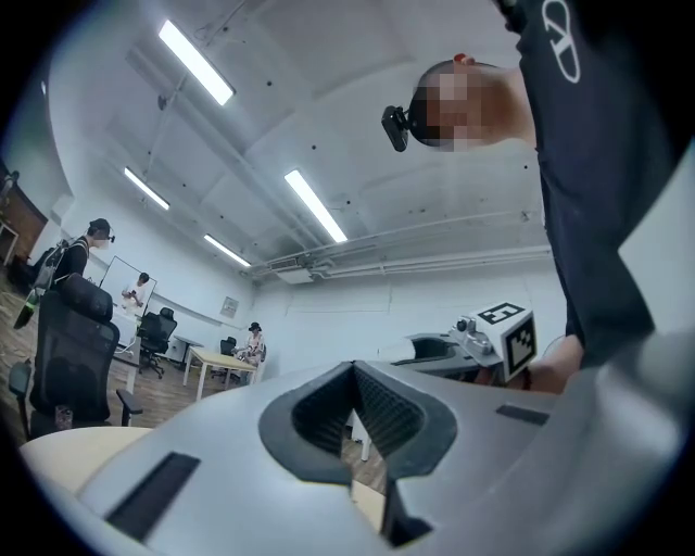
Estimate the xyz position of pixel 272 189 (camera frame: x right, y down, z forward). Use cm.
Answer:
(-135.5, -157.9, 251.1)

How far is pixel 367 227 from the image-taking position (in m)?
3.241

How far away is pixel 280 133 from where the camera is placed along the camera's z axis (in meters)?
1.800

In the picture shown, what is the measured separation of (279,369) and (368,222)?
12.376ft

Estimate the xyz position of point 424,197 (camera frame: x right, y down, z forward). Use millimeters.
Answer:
(1322, -1451, 2566)

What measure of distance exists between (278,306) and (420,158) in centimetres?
461.8

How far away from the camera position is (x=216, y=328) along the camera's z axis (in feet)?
12.621

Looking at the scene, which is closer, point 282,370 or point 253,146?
point 253,146

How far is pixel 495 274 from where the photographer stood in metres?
2.454

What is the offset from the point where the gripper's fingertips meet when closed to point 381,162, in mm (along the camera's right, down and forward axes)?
(486, -1831, 2043)

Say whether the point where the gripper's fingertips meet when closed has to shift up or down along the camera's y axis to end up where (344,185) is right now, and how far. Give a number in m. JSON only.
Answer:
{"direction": "up", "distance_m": 1.655}

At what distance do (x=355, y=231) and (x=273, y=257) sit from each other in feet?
8.577

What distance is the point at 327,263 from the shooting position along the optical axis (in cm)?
348.9

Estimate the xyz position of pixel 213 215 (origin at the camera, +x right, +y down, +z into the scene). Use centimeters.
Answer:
(-314.1, -147.5, 300.7)

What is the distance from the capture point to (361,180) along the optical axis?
2.466 m

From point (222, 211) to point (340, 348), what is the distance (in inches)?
156.16

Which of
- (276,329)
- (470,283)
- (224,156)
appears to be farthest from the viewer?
(276,329)

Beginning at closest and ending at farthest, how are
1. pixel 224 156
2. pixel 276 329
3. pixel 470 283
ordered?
pixel 224 156 < pixel 470 283 < pixel 276 329

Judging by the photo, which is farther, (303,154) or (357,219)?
(357,219)

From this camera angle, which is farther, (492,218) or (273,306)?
(273,306)

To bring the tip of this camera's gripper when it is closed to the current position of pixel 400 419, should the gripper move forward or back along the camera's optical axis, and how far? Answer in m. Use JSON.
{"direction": "back", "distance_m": 0.044}

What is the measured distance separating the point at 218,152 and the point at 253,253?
268.7 cm

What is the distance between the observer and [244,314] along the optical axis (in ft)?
15.505

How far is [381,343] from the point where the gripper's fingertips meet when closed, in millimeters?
2955

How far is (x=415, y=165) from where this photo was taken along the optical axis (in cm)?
212.0

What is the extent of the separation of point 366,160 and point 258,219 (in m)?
2.563

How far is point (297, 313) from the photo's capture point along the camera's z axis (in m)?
3.923
